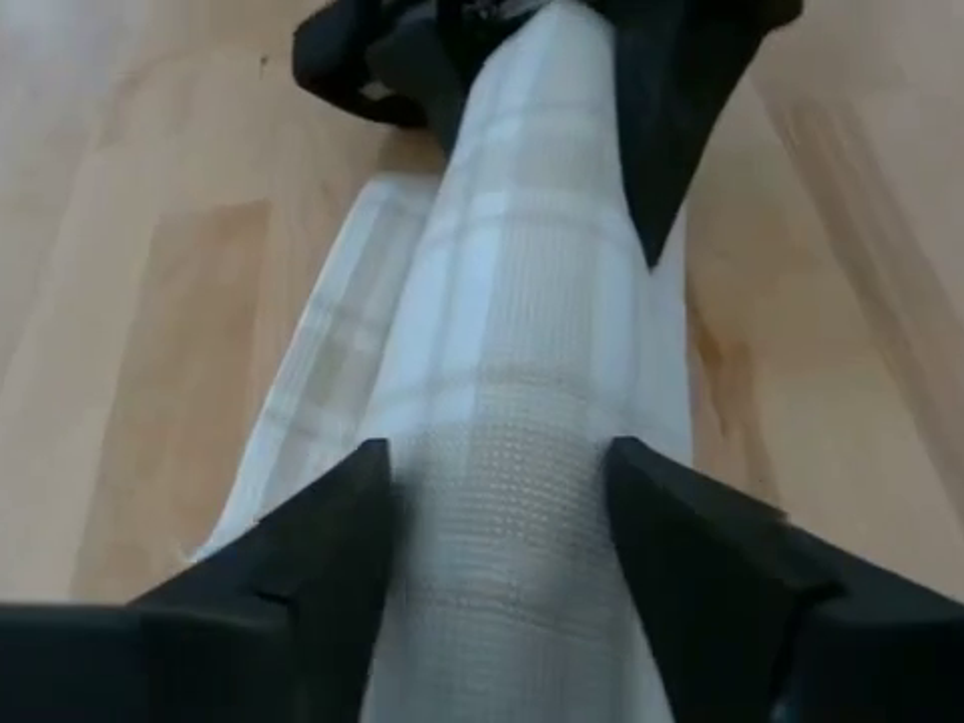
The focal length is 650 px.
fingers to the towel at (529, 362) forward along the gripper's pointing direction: 1.2 centimetres.
